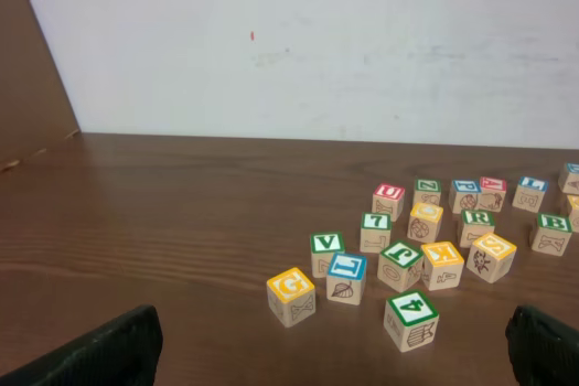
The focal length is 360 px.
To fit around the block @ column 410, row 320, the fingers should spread 4 cm.
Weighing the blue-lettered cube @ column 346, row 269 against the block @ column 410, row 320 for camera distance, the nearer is the block.
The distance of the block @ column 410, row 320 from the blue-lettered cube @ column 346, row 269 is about 7 cm.
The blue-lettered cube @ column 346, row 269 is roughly 3 cm across.
